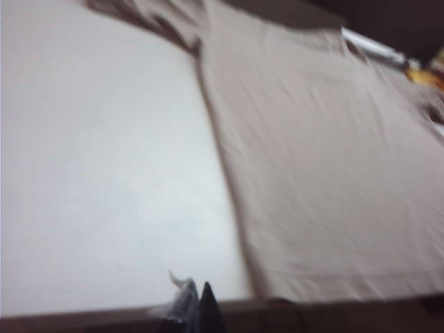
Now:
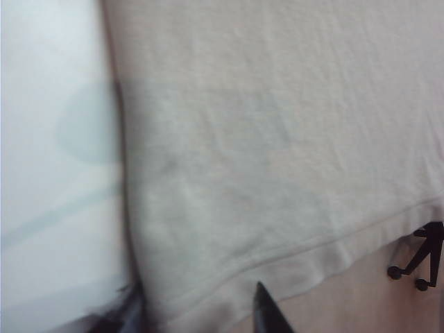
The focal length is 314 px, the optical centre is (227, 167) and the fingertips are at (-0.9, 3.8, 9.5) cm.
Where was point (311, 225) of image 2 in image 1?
[342, 266]
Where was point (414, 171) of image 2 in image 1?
[424, 251]
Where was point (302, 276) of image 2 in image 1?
[342, 290]
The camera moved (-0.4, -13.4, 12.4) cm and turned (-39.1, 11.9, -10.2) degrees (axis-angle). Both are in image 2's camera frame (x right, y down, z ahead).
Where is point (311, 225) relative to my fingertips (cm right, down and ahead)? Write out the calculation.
In image 1: (342, 266)
Lens distortion: small
Without the rotation = (342, 266) rotated by (39.1, -11.9, 10.2) degrees = (272, 57)
Disparity in y = 57 - 225 = -168 px
Pixels from centre = 57 - 167 = -110 px
Depth = (focal length · move down - pixels from centre · move ahead) / disparity = (314 · (-13.4) - (-110) · 12.4) / (-168) = (-4207.6 - (-1364)) / (-168) = -2843.6 / (-168) = 16.9 cm
Right of the camera = (x - centre x) · depth / focal length = (311 - 227) · 16.9 / 314 = 4.5 cm
Down from the camera = (y - centre y) · depth / focal length = (225 - 167) · 16.9 / 314 = 3.1 cm
Offset = (right, down, depth) - fingertips = (4.5, 3.1, 16.9) - (-0.9, 3.8, 9.5) = (5.4, -0.7, 7.4) cm
Between the fingers? no
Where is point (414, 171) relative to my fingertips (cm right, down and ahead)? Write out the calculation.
In image 1: (424, 251)
Lens distortion: small
Without the rotation = (424, 251) rotated by (39.1, -11.9, 10.2) degrees = (347, 57)
Disparity in y = 57 - 171 = -114 px
Pixels from centre = 57 - 167 = -110 px
Depth = (focal length · move down - pixels from centre · move ahead) / disparity = (314 · (-13.4) - (-110) · 12.4) / (-114) = (-4207.6 - (-1364)) / (-114) = -2843.6 / (-114) = 24.9 cm
Right of the camera ≈ 14.6 cm
Down from the camera ≈ 0.3 cm
Offset = (right, down, depth) - fingertips = (14.6, 0.3, 24.9) - (-0.9, 3.8, 9.5) = (15.5, -3.5, 15.4) cm
Between the fingers? no
